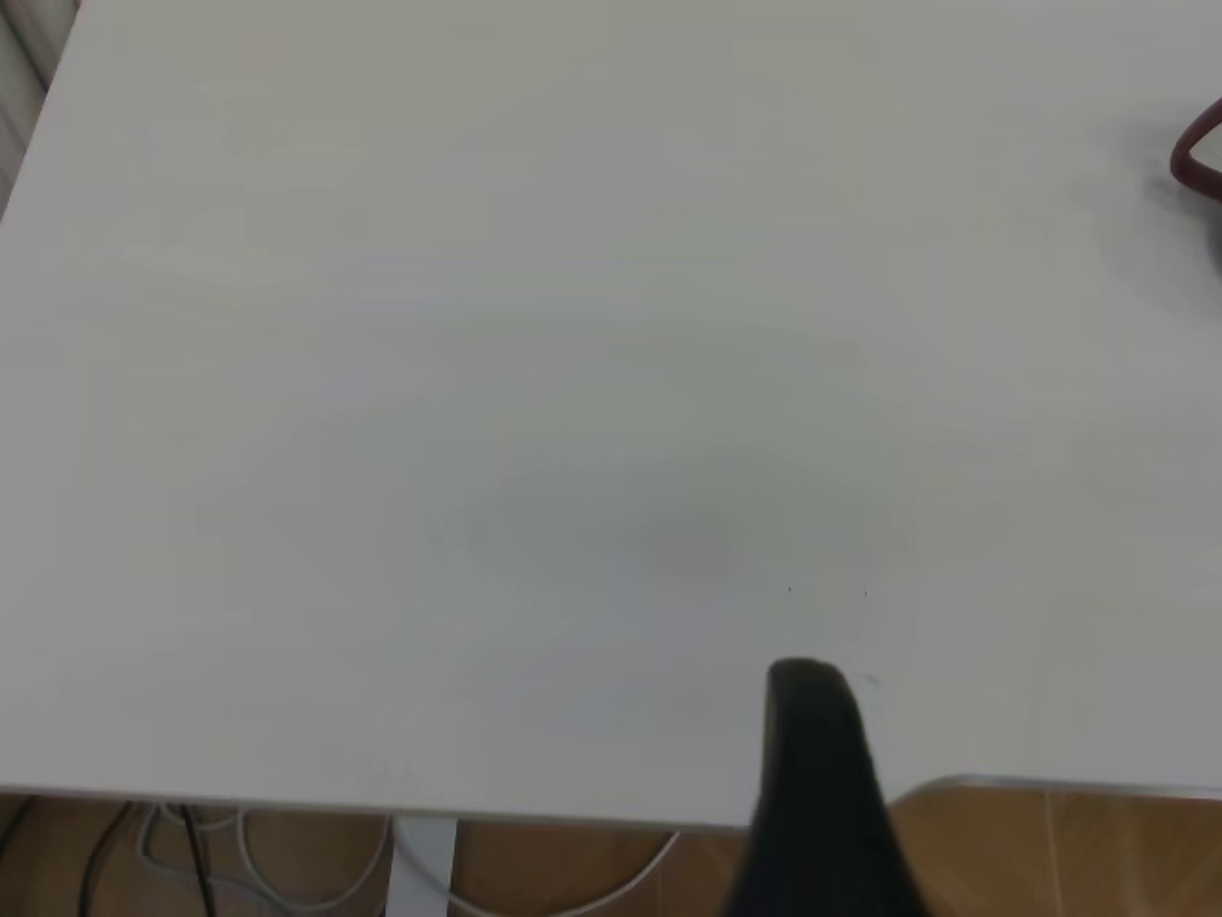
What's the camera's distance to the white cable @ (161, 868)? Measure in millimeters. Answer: Roughly 1285 millimetres from the viewpoint.
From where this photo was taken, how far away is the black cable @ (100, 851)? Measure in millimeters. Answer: Around 1294 millimetres.
